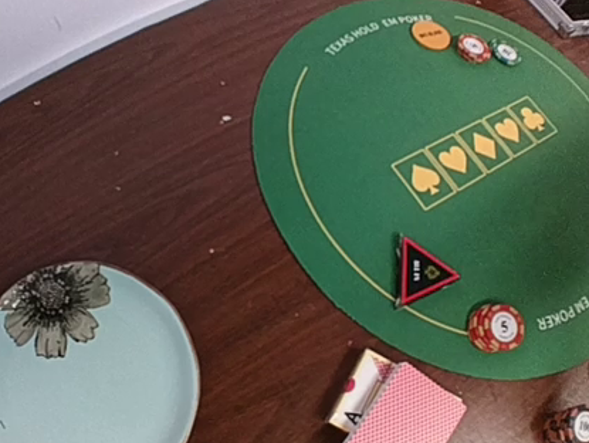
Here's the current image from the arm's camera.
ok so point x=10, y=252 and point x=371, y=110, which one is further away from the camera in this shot point x=371, y=110
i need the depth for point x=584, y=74 56.3 cm
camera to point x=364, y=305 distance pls 39.4 cm
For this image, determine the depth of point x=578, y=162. 49.0 cm
